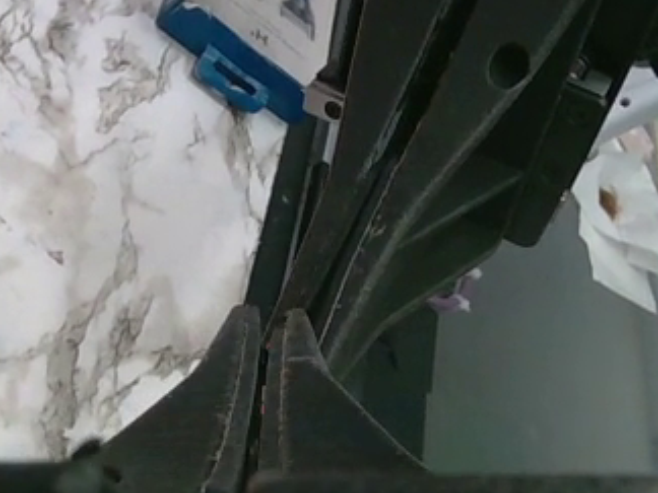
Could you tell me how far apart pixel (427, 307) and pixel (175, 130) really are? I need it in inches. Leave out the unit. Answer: 8.9
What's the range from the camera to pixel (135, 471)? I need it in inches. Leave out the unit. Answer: 3.0
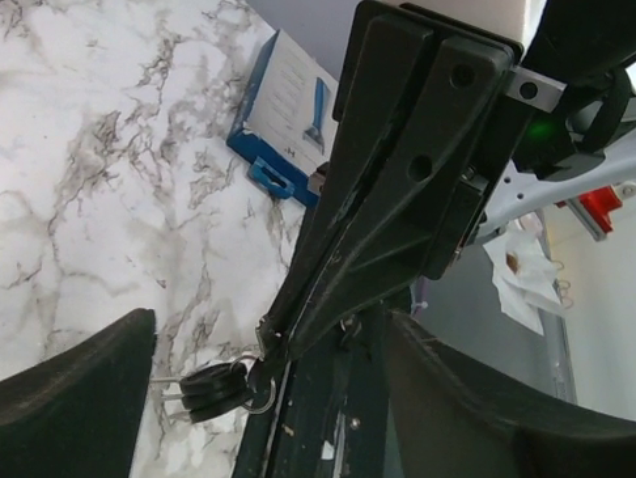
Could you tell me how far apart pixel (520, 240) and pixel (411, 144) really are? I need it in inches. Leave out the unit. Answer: 31.4
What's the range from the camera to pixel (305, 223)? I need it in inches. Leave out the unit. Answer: 21.5
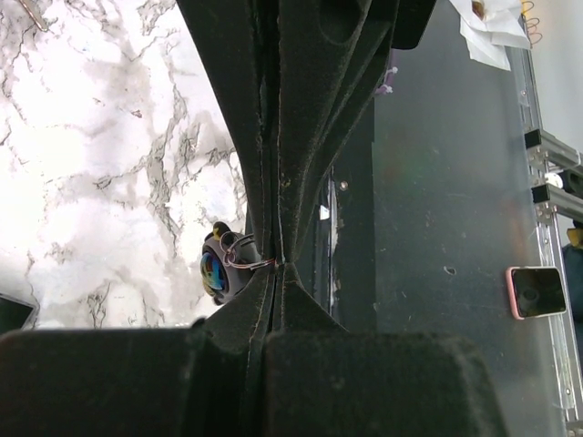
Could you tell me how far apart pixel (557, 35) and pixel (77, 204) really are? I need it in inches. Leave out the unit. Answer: 105.0
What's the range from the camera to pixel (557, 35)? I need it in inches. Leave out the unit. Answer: 80.3
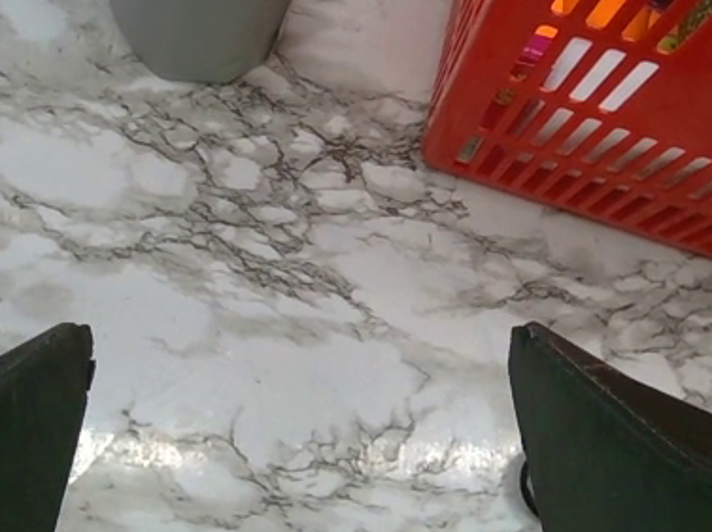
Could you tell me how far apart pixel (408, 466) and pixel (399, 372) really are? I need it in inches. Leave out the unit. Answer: 1.9
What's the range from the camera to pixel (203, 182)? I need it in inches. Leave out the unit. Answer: 16.2
